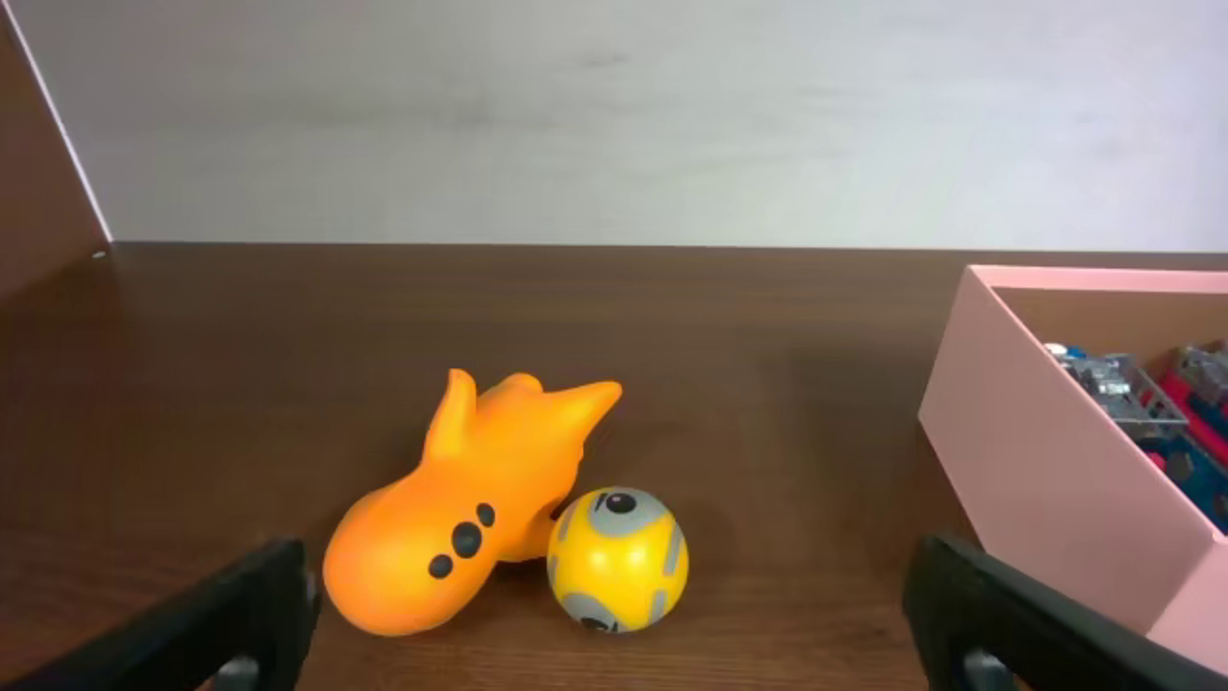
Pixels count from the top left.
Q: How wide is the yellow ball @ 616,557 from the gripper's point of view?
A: 5.6 cm
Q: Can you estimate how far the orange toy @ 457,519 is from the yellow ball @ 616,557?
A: 6.6 cm
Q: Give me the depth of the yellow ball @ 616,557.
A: 23.5 cm
